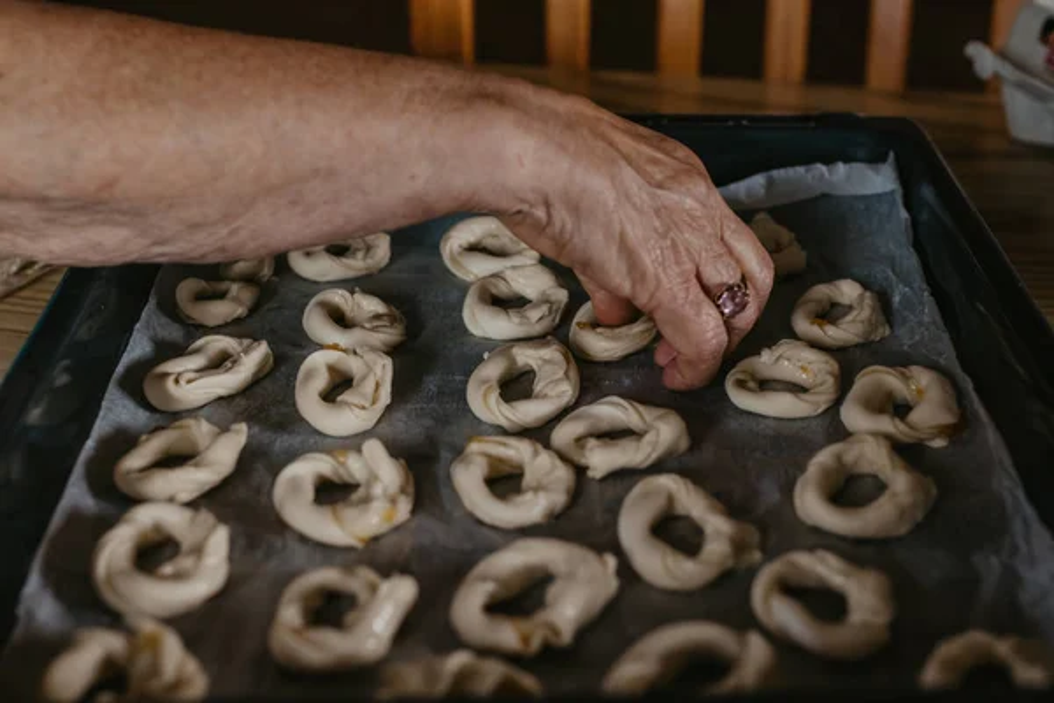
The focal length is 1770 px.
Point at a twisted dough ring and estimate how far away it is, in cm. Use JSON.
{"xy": [689, 649], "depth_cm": 63.0}
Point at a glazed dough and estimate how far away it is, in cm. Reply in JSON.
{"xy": [520, 573], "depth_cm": 67.1}
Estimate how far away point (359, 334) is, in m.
0.795
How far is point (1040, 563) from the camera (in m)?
0.658
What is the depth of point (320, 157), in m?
0.662
